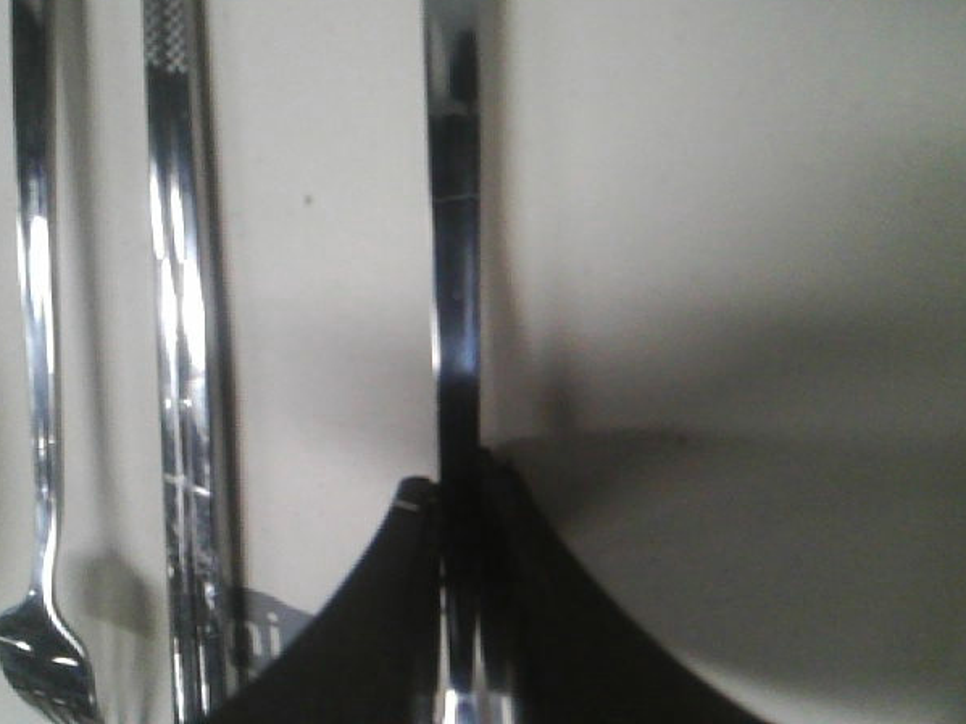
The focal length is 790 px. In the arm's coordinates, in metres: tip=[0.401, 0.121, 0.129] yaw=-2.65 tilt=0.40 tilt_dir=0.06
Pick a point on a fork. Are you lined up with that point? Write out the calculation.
Fork: pixel (44, 660)
Spot straight below the gripper: (494, 505)
Offset right in the picture: about -0.083 m
Offset up in the picture: about -0.035 m
Picture right, in the arm's axes = (cos(yaw), sin(yaw)) = (cos(-2.65), sin(-2.65)) = (-0.882, -0.472)
Picture up, in the arm's axes = (-sin(yaw), cos(yaw)) = (0.472, -0.882)
Move = offset right * picture right + offset up * picture up = -0.083 * (-0.882, -0.472) + (-0.035) * (0.472, -0.882) = (0.057, 0.070) m
Target = tip + move = (0.401, 0.121) + (0.057, 0.070) = (0.458, 0.191) m
Distance to move = sqrt(0.057^2 + 0.070^2) = 0.090 m
Lined up (within 0.02 m)? 0.090 >= 0.02, so no
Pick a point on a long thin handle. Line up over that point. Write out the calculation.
Long thin handle: pixel (199, 523)
Spot straight below the gripper: (494, 505)
Offset right in the picture: about -0.057 m
Offset up in the picture: about -0.010 m
Picture right, in the arm's axes = (cos(yaw), sin(yaw)) = (cos(-2.65), sin(-2.65)) = (-0.882, -0.472)
Picture up, in the arm's axes = (-sin(yaw), cos(yaw)) = (0.472, -0.882)
Move = offset right * picture right + offset up * picture up = -0.057 * (-0.882, -0.472) + (-0.010) * (0.472, -0.882) = (0.046, 0.036) m
Target = tip + move = (0.401, 0.121) + (0.046, 0.036) = (0.447, 0.157) m
Distance to move = sqrt(0.046^2 + 0.036^2) = 0.058 m
Lined up before moving (within 0.02 m)? 0.058 >= 0.02, so no
